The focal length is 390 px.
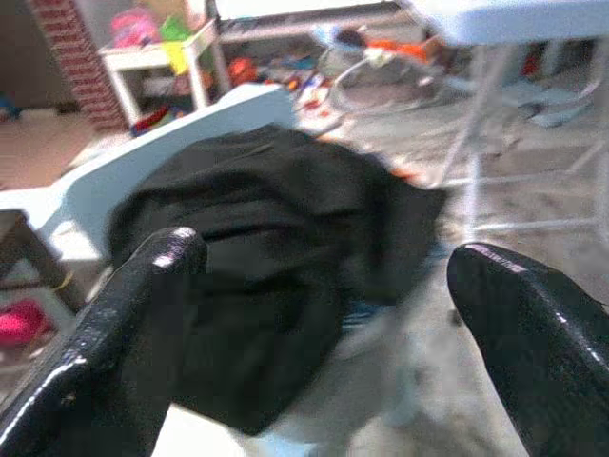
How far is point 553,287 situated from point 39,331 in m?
1.301

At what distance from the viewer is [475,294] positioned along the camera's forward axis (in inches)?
3.61

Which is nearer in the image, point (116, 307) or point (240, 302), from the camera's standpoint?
point (116, 307)

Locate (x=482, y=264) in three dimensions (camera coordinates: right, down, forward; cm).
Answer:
(4.0, 0.8, 8.9)

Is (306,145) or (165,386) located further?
(306,145)

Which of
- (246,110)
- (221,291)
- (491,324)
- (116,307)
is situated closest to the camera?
(116,307)

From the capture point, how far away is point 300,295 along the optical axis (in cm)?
30.7

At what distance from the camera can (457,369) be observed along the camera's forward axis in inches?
35.42

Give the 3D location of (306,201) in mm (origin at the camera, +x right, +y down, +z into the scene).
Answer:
(-1, -24, 339)

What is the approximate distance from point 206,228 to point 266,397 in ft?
0.467

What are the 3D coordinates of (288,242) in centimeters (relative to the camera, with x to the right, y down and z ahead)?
(-1.5, 1.0, 31.5)

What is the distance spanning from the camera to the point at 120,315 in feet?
0.201

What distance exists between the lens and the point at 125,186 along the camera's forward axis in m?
0.501

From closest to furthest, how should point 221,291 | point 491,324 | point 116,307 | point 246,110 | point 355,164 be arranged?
point 116,307 < point 491,324 < point 221,291 < point 355,164 < point 246,110

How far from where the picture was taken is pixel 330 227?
0.334 meters

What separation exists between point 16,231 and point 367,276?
0.812 meters

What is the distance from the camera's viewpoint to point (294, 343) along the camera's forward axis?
30.0 centimetres

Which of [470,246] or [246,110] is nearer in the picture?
[470,246]

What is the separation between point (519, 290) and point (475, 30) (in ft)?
1.570

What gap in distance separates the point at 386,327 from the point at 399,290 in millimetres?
32

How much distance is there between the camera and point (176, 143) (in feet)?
1.751

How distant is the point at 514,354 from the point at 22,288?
112.0 centimetres

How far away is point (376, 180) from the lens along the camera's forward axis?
15.04 inches
